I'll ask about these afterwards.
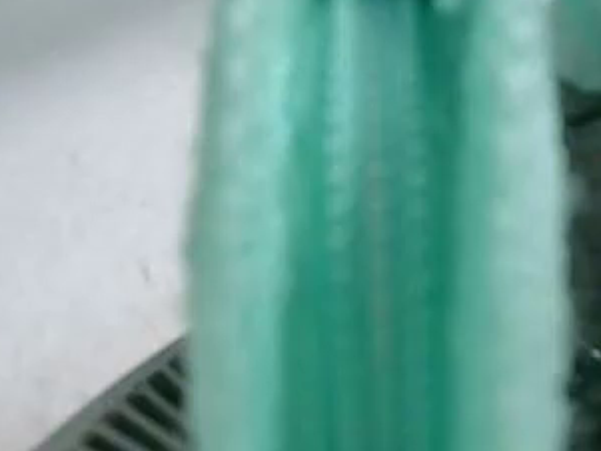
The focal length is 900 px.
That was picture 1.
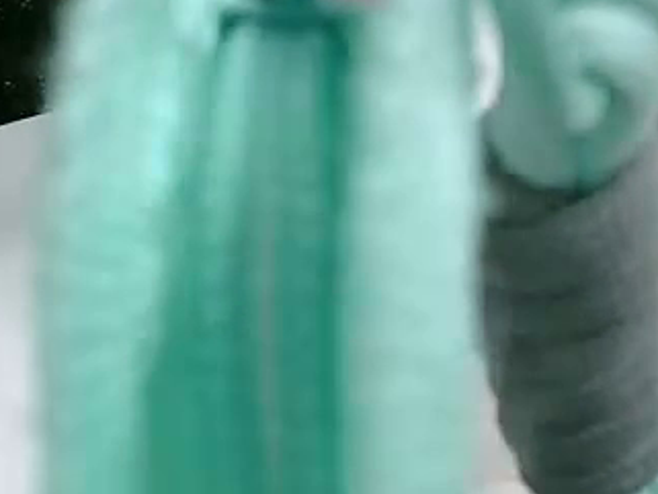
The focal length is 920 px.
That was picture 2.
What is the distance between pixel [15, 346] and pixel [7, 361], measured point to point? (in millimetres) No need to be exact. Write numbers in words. nine millimetres
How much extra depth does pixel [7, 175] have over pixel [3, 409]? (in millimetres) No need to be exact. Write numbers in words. one hundred twenty-three millimetres
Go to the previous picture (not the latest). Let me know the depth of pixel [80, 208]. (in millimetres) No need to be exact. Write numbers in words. three hundred ninety-six millimetres
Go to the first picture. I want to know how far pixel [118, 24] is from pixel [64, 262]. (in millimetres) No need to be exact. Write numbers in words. one hundred fifty-five millimetres
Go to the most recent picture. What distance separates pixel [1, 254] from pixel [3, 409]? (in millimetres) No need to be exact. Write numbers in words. one hundred millimetres
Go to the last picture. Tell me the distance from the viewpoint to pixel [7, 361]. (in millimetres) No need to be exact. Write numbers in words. three hundred eighty-eight millimetres
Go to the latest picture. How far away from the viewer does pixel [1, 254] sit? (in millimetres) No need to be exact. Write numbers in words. four hundred forty-two millimetres
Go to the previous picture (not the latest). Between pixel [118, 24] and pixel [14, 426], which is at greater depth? pixel [118, 24]
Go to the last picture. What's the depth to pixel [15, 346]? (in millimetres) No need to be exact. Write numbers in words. three hundred ninety-five millimetres
